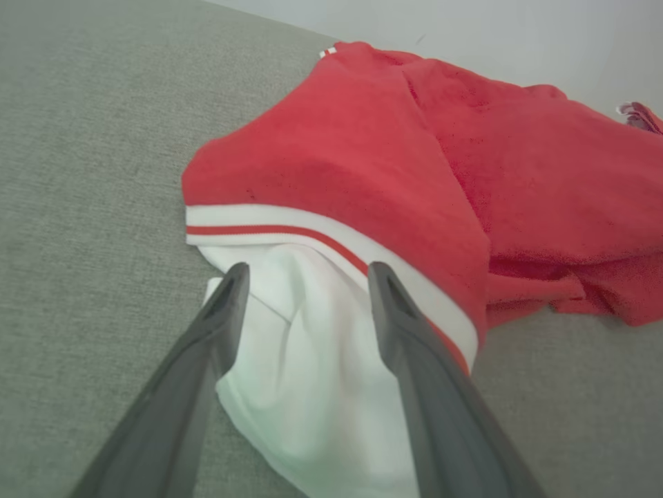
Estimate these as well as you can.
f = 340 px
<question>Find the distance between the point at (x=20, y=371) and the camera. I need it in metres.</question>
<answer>Around 0.099 m.</answer>
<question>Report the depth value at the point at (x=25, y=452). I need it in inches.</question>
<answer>The camera is 3.5 in from the point at (x=25, y=452).</answer>
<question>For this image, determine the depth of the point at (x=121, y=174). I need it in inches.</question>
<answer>Estimated at 5.9 in.</answer>
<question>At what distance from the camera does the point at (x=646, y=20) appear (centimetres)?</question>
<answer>Close to 58.6 cm.</answer>
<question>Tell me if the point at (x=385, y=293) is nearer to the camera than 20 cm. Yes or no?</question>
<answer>yes</answer>
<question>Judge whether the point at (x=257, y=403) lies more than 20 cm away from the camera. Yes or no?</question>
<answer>no</answer>
